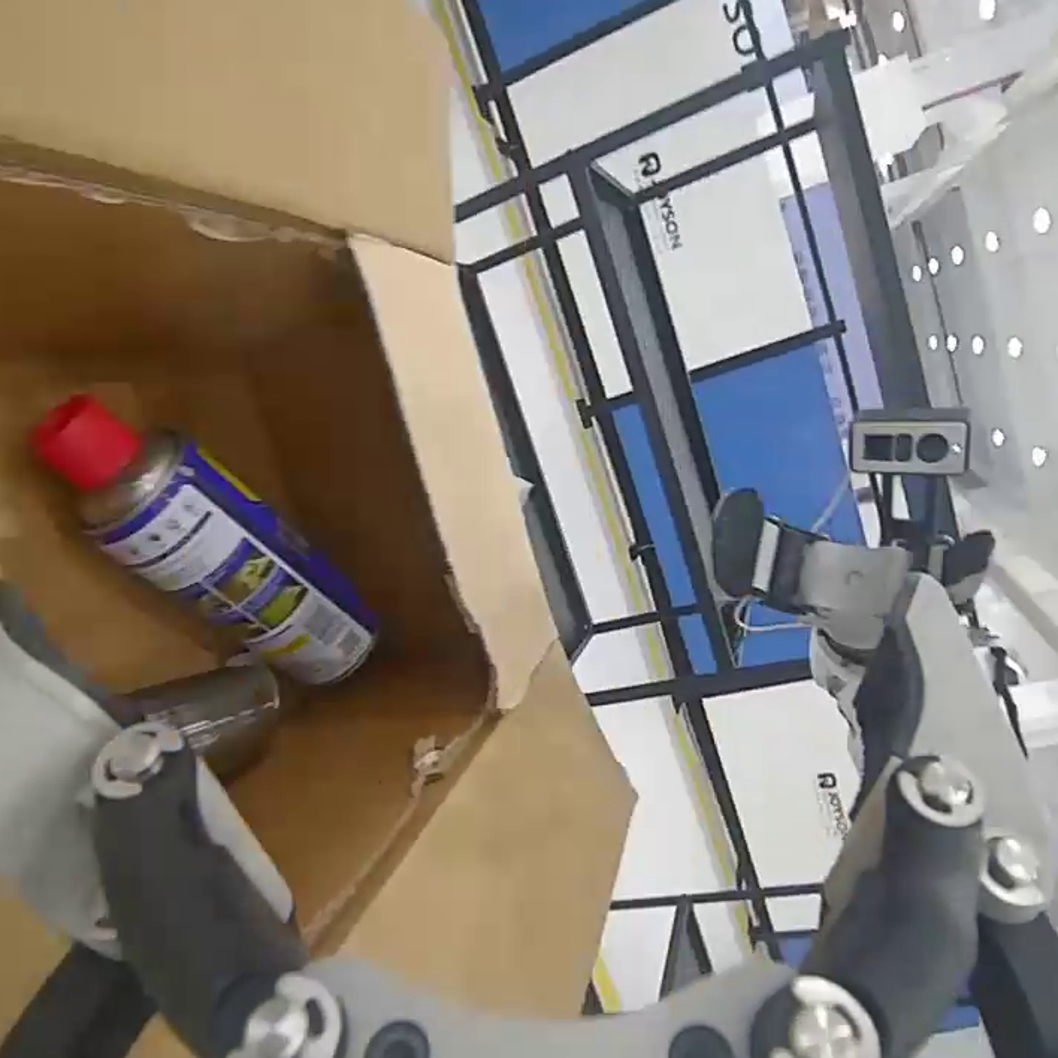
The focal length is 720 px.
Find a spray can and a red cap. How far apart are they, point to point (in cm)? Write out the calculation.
Spray can: at (160, 505), depth ≈ 31.1 cm
Red cap: at (81, 440), depth ≈ 29.2 cm
Offset in the image plane ≈ 3.6 cm
Depth offset = 31.1 - 29.2 = 1.9 cm
Total distance = √(offset in the image plane² + depth offset²) = √(3.6² + 1.9²) = 4.1 cm
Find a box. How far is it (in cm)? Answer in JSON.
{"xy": [135, 144], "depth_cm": 20.4}
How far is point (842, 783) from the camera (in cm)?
337.4
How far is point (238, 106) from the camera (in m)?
0.25
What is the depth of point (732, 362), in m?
2.95
